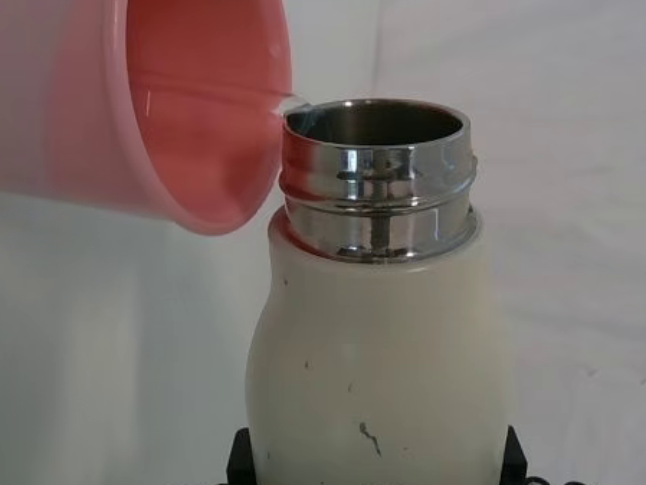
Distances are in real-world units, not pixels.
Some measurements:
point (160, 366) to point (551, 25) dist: 17.6 in
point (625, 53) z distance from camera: 18.7 in
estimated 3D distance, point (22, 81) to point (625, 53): 19.7 in
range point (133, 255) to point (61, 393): 2.3 in
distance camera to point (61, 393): 7.8 in
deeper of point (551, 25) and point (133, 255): point (551, 25)
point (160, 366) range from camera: 9.9 in
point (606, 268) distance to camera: 18.2 in
